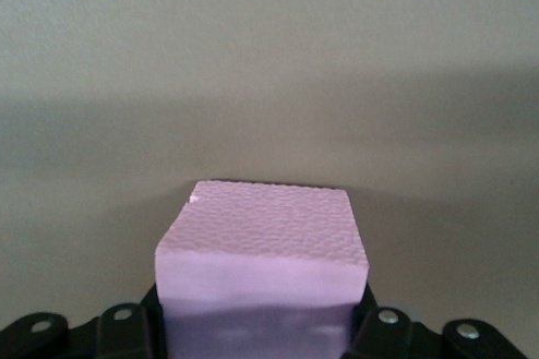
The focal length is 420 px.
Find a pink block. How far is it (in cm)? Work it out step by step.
Position in the image: (261, 263)
Opposite edges: (157, 283), (364, 283)
Apparent size = 364 - 157 = 207 px
Real size ≈ 6.0 cm
Depth = focal length * real size / apparent size = 420 * 6.0 / 207 = 12.2 cm
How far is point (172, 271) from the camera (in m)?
0.120
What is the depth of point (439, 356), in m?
0.105
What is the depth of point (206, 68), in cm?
16.3
